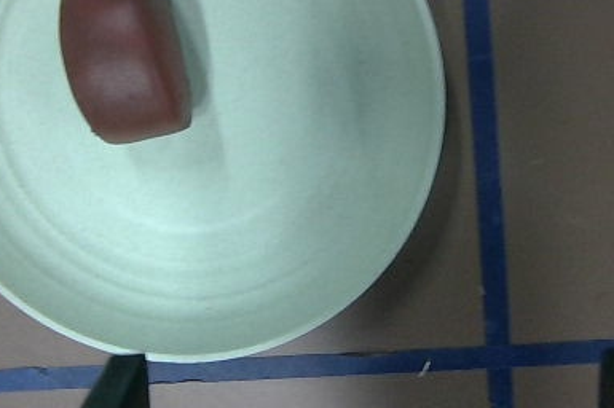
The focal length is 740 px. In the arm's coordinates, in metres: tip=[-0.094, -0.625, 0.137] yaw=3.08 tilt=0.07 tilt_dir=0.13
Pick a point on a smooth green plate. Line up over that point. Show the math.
Smooth green plate: pixel (209, 241)
Where the gripper would land: (366, 218)
Error right in the picture ~ -0.062 m
Error up in the picture ~ -0.014 m
Picture right, in the arm's axes = (cos(yaw), sin(yaw)) = (cos(3.08), sin(3.08)) = (-0.998, 0.062)
Picture up, in the arm's axes = (-sin(yaw), cos(yaw)) = (-0.062, -0.998)
Move = error right * picture right + error up * picture up = -0.062 * (-0.998, 0.062) + (-0.014) * (-0.062, -0.998) = (0.063, 0.010) m
Target = tip + move = (-0.094, -0.625) + (0.063, 0.010) = (-0.031, -0.615) m
Distance to move = sqrt(0.063**2 + 0.010**2) = 0.064 m
Already lined up (within 0.02 m)? 0.064 >= 0.02, so no
